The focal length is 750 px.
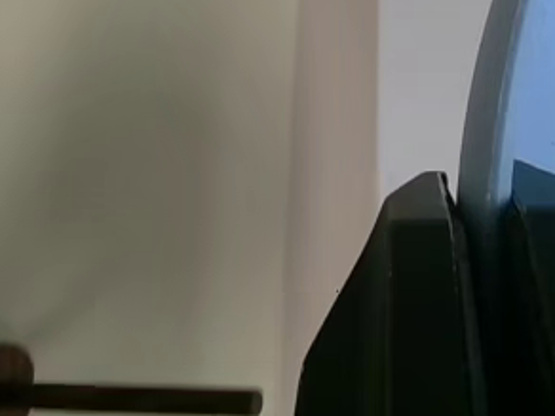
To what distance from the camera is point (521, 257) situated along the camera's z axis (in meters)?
0.072

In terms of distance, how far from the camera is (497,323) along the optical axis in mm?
75

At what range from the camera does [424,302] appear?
0.069 metres

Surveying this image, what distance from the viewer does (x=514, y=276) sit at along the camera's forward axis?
0.072 metres

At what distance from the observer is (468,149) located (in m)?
0.084

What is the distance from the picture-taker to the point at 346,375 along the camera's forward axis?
66 mm

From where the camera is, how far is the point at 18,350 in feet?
0.807

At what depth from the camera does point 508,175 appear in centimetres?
7.8
